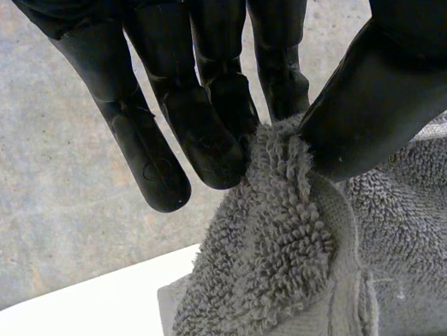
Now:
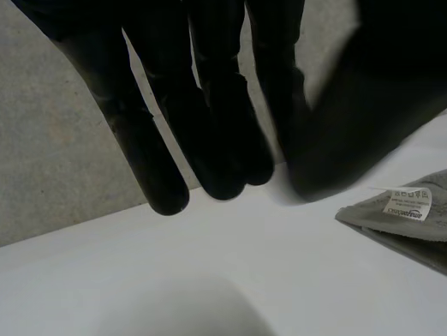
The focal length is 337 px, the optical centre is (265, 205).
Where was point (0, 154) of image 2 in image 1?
[67, 198]
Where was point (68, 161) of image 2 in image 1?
[127, 203]
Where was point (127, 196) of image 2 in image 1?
[182, 236]
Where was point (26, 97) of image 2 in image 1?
[93, 143]
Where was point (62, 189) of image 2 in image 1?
[121, 230]
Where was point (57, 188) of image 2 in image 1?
[117, 229]
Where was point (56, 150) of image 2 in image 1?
[118, 192]
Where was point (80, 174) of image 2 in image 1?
[139, 215]
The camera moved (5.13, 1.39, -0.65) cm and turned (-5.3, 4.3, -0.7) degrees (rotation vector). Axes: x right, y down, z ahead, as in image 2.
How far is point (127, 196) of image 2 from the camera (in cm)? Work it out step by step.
Match in image 1: (182, 236)
Lens distortion: small
With the camera's turn undone = (182, 236) rotated by (5.3, -4.3, 0.7) degrees = (155, 204)
Parallax in x = 155 - 127 = 28 px
Pixels from centre = 155 - 265 = -110 px
Depth = (focal length * move right - pixels from centre * move ahead) / parallax = (337 * 5.13 - (-110) * (-0.65)) / 28 = (1728.81 - 71.5) / 28 = 1657.31 / 28 = 59.2 cm
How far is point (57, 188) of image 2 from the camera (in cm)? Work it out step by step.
Match in image 1: (117, 229)
Lens distortion: small
With the camera's turn undone = (117, 229) rotated by (5.3, -4.3, 0.7) degrees = (86, 196)
Parallax in x = 86 - 57 = 29 px
Pixels from centre = 86 - 265 = -179 px
Depth = (focal length * move right - pixels from centre * move ahead) / parallax = (337 * 5.13 - (-179) * (-0.65)) / 29 = (1728.81 - 116.35) / 29 = 1612.46 / 29 = 55.6 cm
